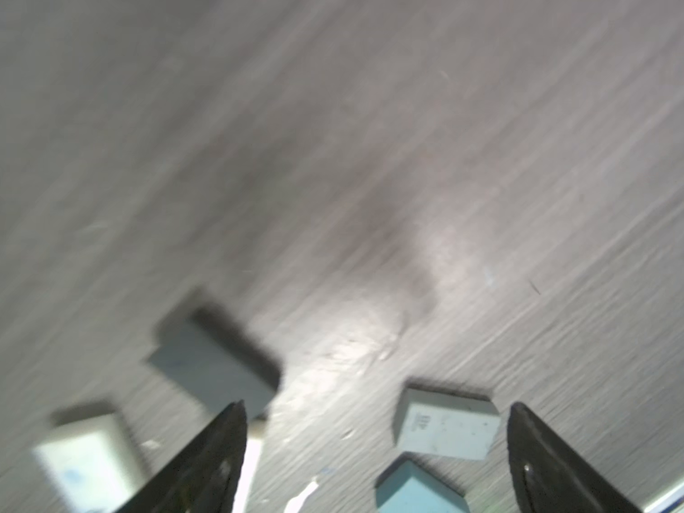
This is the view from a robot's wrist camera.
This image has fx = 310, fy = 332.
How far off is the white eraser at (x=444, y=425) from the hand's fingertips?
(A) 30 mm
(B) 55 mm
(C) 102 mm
(B)
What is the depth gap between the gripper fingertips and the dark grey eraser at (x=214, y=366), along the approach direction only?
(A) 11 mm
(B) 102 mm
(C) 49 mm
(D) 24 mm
(D)
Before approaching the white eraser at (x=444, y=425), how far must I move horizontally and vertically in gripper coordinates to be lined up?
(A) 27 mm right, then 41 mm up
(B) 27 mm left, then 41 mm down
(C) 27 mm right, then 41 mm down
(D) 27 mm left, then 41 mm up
(C)
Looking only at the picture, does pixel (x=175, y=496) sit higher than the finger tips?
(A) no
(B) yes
(A)
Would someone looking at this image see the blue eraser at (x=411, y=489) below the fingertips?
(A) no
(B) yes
(B)
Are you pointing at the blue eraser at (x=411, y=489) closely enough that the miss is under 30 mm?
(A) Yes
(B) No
(B)
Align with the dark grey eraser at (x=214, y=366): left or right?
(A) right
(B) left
(B)
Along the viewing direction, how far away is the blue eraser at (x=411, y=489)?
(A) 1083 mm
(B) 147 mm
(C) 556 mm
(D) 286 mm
(B)
